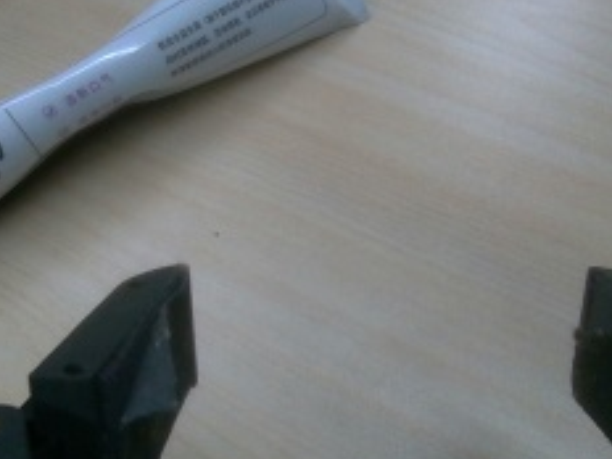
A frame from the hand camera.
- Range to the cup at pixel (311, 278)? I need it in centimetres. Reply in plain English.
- I'd need a view that shows the cup, and this one doesn't.
- Next: the tube at pixel (64, 104) or point (523, 412), which is closer to the camera? Reply in plain English.
- Should be point (523, 412).
